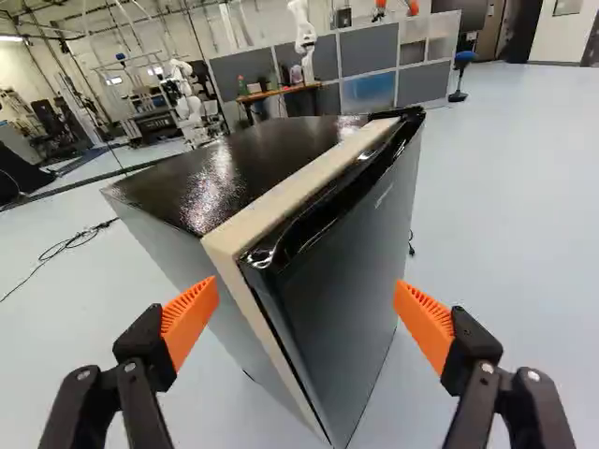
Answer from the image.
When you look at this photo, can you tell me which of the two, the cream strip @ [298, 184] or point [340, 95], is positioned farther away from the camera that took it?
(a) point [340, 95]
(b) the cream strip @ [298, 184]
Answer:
(a)
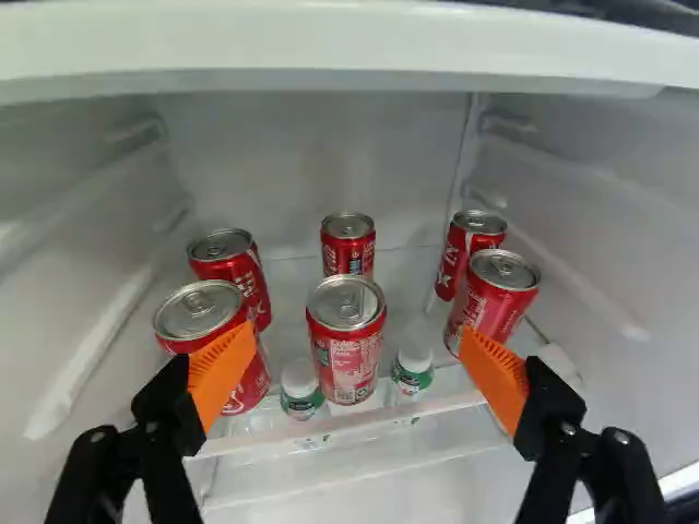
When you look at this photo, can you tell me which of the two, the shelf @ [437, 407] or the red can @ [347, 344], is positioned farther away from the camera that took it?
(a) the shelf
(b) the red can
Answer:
(a)
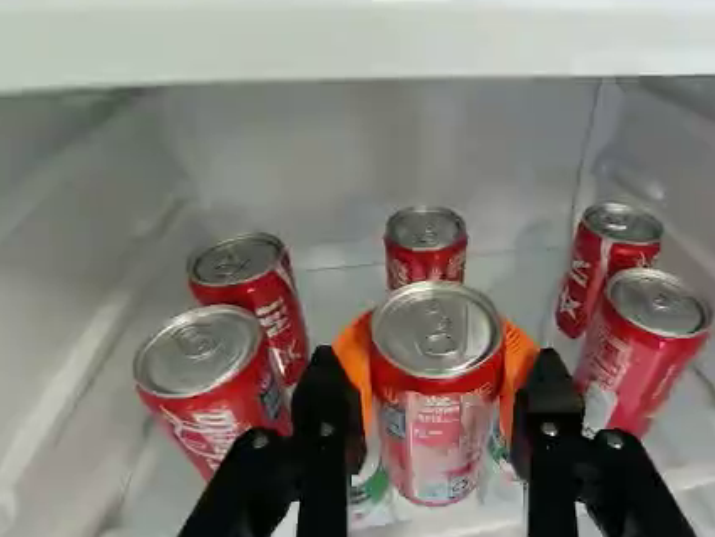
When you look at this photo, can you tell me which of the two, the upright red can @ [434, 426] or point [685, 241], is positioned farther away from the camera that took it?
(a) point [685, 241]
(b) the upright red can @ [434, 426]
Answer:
(a)
